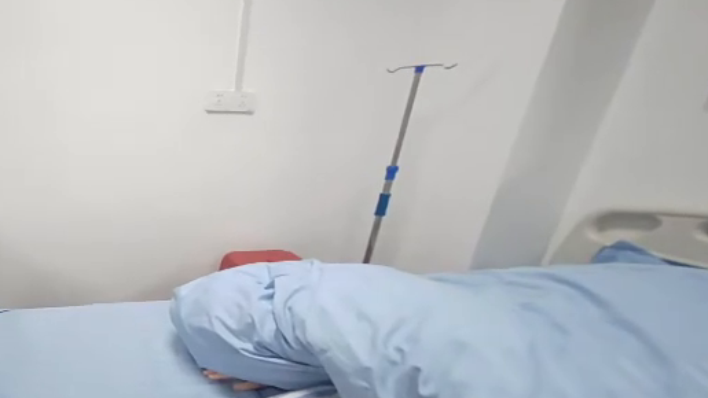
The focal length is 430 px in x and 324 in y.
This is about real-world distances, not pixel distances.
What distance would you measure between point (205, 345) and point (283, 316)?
0.20m

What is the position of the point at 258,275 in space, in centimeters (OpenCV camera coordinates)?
(-16.2, 19.1, 82.9)

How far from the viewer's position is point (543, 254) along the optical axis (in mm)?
2030

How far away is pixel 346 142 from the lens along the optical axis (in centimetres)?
170.0

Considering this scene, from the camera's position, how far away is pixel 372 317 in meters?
0.63

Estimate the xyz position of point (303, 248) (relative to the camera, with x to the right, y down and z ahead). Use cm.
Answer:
(-20.2, 29.2, 205.5)

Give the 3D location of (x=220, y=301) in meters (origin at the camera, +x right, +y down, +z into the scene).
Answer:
(-0.216, 0.246, 0.755)

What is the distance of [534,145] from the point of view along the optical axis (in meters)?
1.76

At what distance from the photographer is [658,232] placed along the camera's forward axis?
1815 millimetres

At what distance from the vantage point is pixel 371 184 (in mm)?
1795

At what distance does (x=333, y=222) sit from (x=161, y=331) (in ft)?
3.62

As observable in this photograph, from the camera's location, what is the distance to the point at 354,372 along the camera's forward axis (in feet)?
1.87

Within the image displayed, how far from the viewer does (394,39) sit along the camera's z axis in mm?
1550

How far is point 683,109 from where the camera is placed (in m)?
1.82
